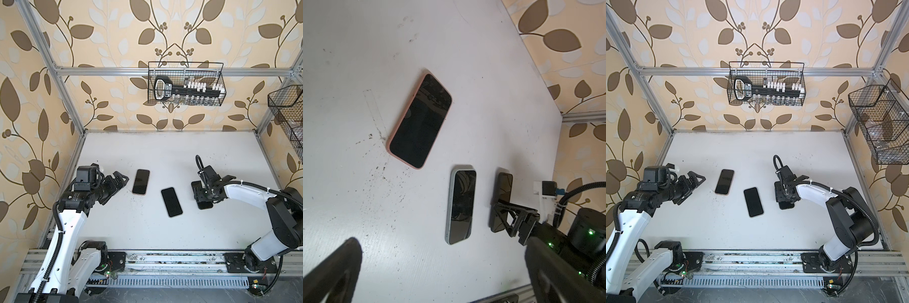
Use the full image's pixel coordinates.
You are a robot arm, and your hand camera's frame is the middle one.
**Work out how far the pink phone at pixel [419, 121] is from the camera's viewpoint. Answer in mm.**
around 288 mm

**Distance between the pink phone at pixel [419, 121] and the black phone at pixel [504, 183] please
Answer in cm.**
around 30.8 cm

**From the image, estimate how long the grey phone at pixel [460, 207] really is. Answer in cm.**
around 15.6 cm

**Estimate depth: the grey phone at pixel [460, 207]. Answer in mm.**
around 363 mm

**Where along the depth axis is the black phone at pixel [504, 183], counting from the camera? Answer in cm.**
around 47.1 cm

